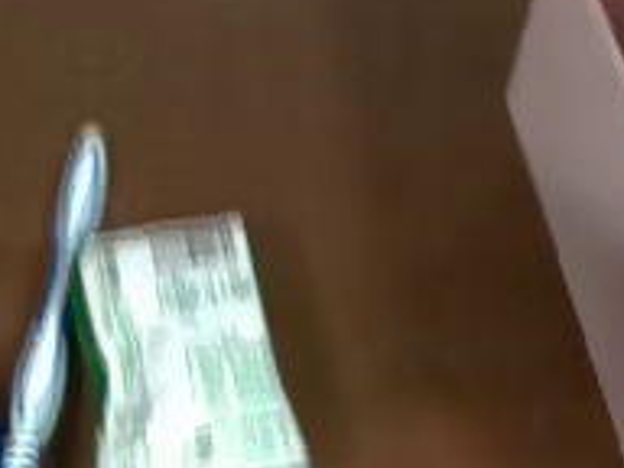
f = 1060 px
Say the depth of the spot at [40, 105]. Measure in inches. It's roughly 15.7 inches from the lens.
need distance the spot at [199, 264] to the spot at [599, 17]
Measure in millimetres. The distance is about 140 millimetres.
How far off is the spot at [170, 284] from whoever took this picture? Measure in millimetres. The spot at [170, 284] sits about 319 millimetres away.
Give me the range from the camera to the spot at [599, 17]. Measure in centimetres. I'd say 30.4 centimetres.
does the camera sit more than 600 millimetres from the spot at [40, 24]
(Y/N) N
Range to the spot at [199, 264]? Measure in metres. Somewhere near 0.324 metres.
